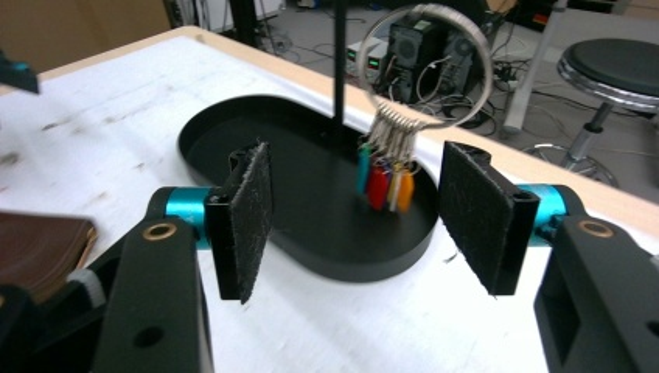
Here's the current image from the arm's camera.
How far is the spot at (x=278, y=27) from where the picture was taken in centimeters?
235.2 cm

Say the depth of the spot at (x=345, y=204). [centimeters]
33.1 cm

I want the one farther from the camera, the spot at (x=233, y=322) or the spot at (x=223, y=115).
the spot at (x=223, y=115)

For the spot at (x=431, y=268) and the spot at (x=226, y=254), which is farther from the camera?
the spot at (x=431, y=268)

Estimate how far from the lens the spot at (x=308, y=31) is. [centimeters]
228.8 cm

